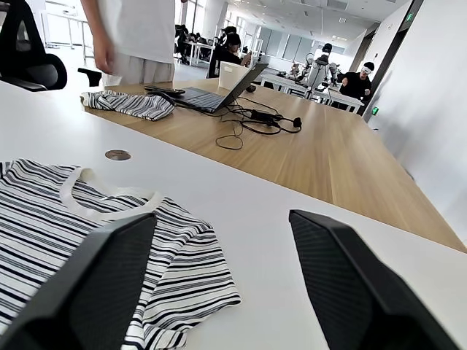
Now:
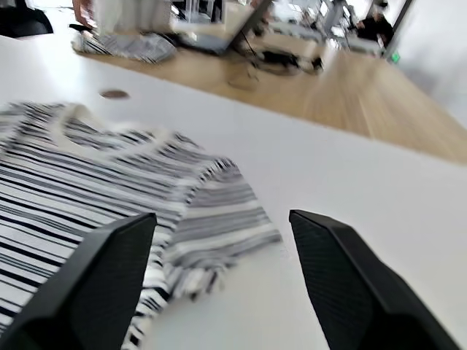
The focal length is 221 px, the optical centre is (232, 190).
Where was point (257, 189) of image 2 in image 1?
[228, 251]
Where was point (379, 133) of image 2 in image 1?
[341, 195]
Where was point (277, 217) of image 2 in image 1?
[241, 278]
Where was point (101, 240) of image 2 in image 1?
on the gripper
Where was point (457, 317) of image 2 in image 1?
out of view
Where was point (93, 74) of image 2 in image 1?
[99, 133]
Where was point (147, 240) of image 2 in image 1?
on the gripper
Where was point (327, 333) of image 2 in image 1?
on the gripper
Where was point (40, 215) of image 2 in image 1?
[49, 273]
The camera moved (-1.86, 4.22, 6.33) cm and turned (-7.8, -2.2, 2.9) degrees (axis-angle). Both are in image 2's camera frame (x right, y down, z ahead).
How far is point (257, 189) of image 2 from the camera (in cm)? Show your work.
In image 1: (228, 251)
Lens distortion: small
With the camera's turn undone = (228, 251) rotated by (7.8, 2.2, -2.9) degrees = (239, 220)
Shift in y = 220 − 189 = 31 px
Pixels from centre = 220 − 190 = 30 px
Depth = (focal length × move down − pixels from centre × move ahead) ÷ shift = (221 × 4.22 − 30 × 6.33) ÷ 31 = (932.62 − 189.9) ÷ 31 = 742.72 ÷ 31 = 24.0 cm
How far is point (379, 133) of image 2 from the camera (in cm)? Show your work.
In image 1: (341, 195)
Lens distortion: small
With the camera's turn undone = (341, 195) rotated by (7.8, 2.2, -2.9) degrees = (352, 159)
Shift in x = 352 − 379 = -27 px
Pixels from centre = 352 − 232 = 120 px
Depth = (focal length × move right − pixels from centre × move ahead) ÷ shift = (221 × (-1.86) − 120 × 6.33) ÷ (-27) = (-411.06 − 759.6) ÷ (-27) = -1170.66 ÷ (-27) = 43.4 cm
